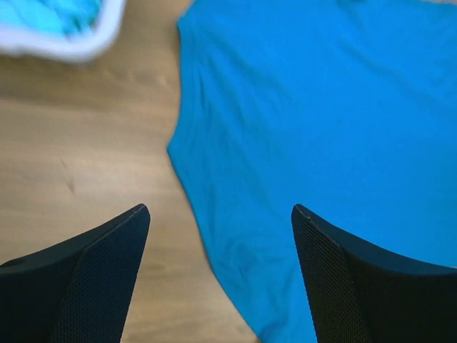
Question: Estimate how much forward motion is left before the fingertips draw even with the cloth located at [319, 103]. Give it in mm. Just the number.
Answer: 242

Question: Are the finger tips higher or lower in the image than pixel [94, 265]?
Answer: higher

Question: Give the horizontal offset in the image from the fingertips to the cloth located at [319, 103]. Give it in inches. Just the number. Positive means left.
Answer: -5.1

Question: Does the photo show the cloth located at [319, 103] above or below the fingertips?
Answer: above

